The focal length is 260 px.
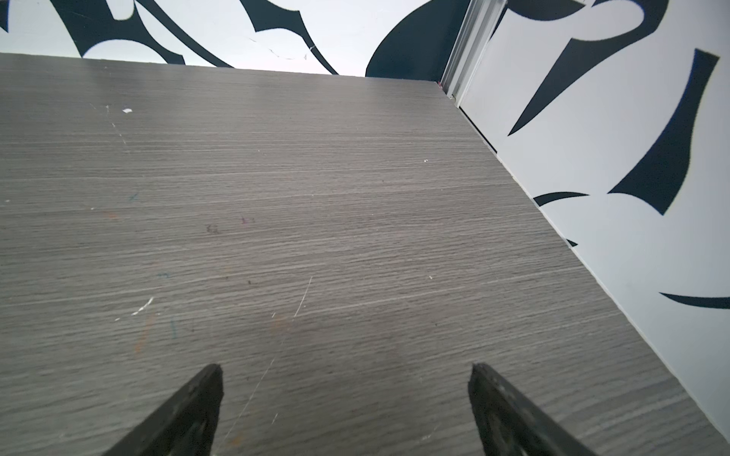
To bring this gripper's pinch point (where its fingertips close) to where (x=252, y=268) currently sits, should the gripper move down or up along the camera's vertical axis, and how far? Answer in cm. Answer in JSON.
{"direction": "up", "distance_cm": 2.6}

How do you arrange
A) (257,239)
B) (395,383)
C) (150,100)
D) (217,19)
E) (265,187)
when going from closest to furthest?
(395,383) → (257,239) → (265,187) → (150,100) → (217,19)

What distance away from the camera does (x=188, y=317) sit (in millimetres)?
151

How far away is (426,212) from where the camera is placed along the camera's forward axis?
234mm

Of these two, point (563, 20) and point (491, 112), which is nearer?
point (563, 20)

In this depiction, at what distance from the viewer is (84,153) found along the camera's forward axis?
0.714 ft

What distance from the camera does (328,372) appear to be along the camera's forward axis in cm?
14.4

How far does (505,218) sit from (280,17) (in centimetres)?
37.0

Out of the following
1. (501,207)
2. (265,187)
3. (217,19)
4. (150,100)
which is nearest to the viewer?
(265,187)

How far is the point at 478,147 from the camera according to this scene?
31.1 centimetres

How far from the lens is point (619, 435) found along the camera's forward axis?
0.479 feet

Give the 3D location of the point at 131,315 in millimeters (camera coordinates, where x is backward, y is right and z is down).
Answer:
(-147, -125, 46)

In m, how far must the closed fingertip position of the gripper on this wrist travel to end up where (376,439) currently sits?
0.062

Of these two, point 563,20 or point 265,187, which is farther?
point 563,20

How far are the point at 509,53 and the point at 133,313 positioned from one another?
48.8cm

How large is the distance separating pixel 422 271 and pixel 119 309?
195mm

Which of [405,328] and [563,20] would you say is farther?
[563,20]

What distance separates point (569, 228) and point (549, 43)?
206 mm

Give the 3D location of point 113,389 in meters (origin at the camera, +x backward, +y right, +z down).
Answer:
(-0.126, -0.116, 0.074)

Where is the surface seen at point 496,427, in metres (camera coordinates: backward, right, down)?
(-0.080, 0.047, 0.058)

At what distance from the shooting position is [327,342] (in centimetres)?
15.3

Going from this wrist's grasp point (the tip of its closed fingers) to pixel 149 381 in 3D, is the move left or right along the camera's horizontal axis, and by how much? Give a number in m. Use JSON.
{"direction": "left", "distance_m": 0.100}

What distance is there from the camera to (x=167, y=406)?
72mm

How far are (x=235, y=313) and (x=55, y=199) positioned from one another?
0.539 feet

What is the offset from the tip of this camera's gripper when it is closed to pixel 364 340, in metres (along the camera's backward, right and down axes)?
(-0.063, 0.011, 0.013)

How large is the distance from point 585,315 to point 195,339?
269 mm

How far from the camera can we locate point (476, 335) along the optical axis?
6.66 inches
